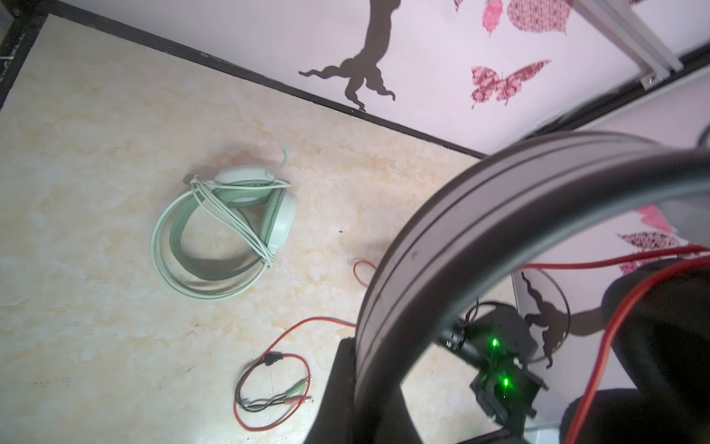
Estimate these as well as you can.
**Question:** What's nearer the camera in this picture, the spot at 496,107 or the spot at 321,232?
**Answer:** The spot at 321,232 is the nearer one.

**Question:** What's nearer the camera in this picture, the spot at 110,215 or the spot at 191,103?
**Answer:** The spot at 110,215 is the nearer one.

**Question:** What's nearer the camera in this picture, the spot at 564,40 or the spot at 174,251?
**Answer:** The spot at 174,251 is the nearer one.

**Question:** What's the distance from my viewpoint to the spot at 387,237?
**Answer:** About 596 millimetres.

